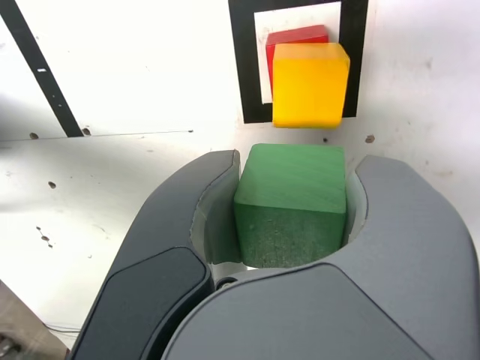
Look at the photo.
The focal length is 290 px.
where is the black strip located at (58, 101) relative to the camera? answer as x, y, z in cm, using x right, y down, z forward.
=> (-17.4, -7.7, 28.2)
